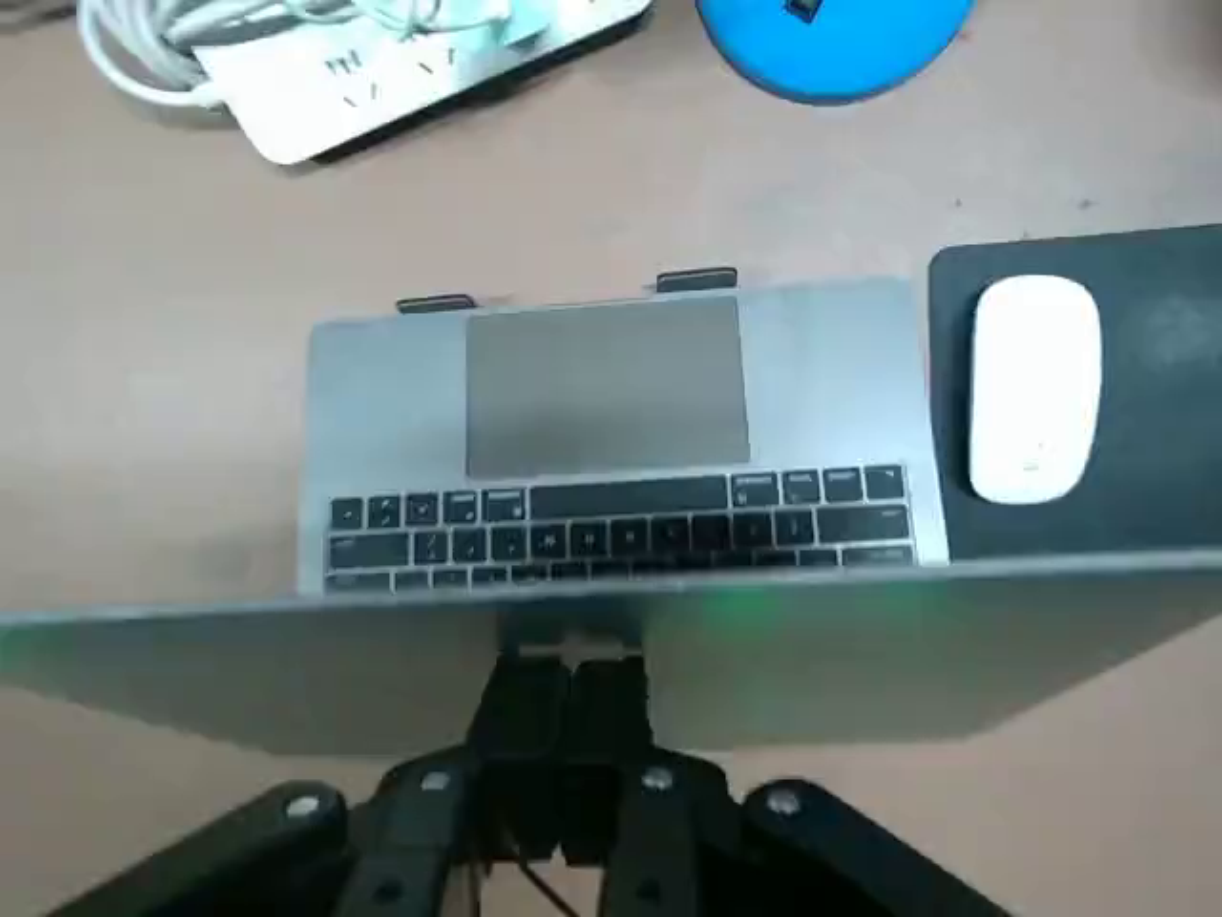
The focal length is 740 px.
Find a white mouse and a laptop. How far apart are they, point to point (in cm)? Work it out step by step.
White mouse: at (1037, 339), depth ≈ 34.9 cm
Laptop: at (680, 434), depth ≈ 35.1 cm
Difference across the image ≈ 17.6 cm
Depth difference = 35.1 − 34.9 = 0.2 cm
Total distance = √(difference across the image² + depth difference²) = √(17.6² + 0.2²) = 17.6 cm
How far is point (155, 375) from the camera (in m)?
0.420
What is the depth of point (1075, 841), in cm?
40.8
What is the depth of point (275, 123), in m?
0.361
